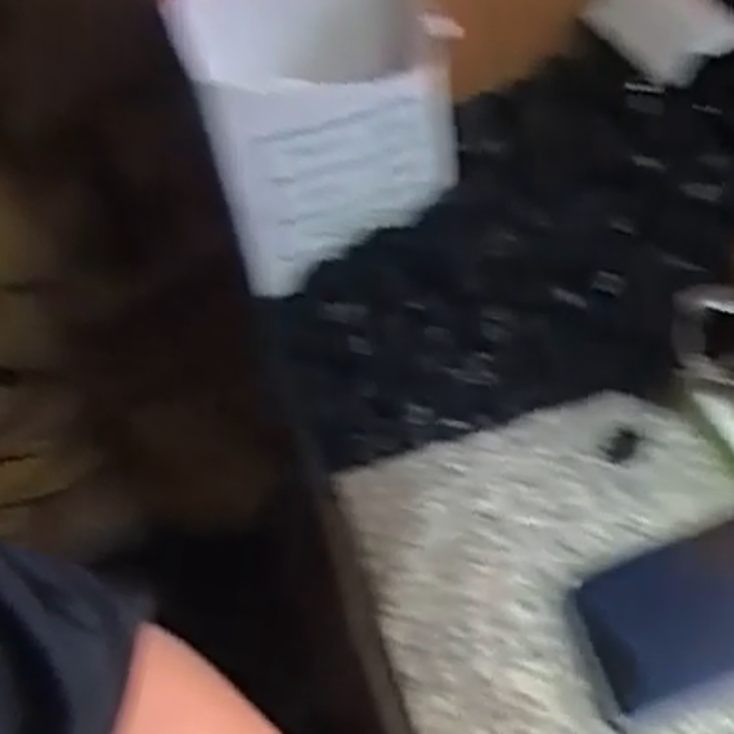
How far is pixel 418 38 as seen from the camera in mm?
556

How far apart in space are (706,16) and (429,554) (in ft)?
1.110

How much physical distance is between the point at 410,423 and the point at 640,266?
136 mm

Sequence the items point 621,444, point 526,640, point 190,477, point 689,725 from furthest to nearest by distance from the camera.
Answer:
point 190,477 → point 621,444 → point 526,640 → point 689,725

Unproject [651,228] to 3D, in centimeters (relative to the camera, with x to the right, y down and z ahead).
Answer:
(14.3, -7.0, 55.3)

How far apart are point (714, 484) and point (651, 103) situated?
23.6 centimetres

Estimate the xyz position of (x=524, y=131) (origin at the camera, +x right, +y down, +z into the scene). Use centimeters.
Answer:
(8.9, -13.3, 63.0)

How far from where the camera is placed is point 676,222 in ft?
1.815

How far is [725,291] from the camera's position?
45.9 cm

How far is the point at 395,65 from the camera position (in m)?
0.559

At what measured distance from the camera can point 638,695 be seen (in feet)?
1.369

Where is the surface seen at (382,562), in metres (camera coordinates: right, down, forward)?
(0.007, 0.088, 0.496)

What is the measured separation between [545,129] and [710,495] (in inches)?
9.55

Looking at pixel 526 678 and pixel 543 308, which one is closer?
pixel 526 678

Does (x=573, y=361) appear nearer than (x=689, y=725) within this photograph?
No

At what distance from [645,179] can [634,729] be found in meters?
0.283

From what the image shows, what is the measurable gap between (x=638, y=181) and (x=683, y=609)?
0.232 metres

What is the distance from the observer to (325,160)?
0.583 m

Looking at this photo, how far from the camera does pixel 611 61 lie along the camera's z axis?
0.644m

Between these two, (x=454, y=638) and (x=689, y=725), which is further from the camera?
(x=454, y=638)

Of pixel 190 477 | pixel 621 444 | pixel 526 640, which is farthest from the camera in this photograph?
pixel 190 477

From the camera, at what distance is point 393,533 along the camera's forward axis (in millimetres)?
508

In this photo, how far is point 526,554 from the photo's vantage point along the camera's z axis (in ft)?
1.596
